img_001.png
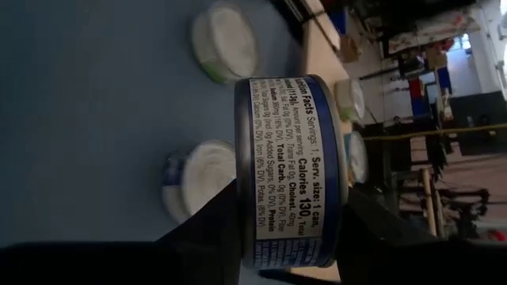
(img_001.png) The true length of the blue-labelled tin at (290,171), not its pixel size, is 68 millimetres.
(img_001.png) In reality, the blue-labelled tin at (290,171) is 34 millimetres wide.
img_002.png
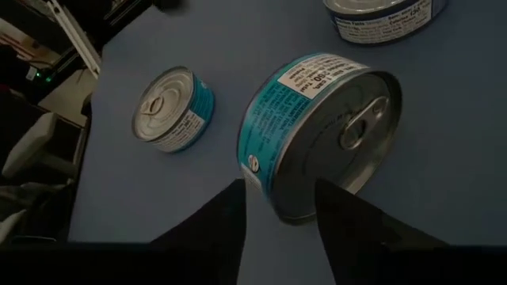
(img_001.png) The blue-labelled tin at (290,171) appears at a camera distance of 80 millimetres.
